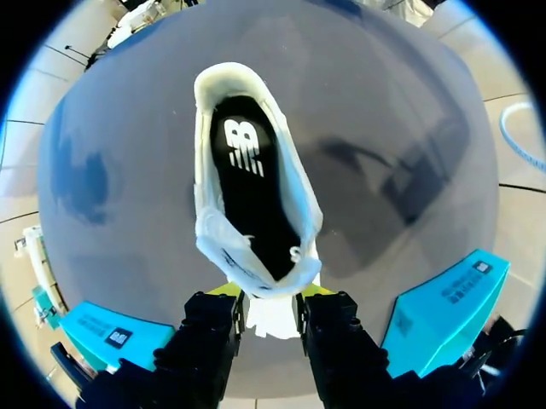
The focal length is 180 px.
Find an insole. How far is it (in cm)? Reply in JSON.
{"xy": [243, 140], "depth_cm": 16.1}
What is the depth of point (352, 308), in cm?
7.6
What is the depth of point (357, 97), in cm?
19.6
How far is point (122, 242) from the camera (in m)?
0.22
